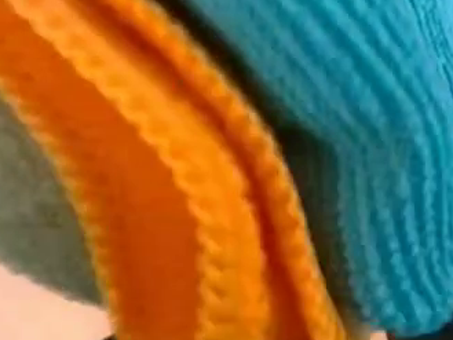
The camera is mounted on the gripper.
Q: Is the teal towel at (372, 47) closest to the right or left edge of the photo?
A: right
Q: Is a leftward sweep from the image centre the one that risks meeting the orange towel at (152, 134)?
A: yes
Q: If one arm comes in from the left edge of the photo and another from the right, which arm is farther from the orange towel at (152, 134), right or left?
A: right
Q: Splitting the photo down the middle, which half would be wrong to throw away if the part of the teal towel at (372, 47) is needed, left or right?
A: right
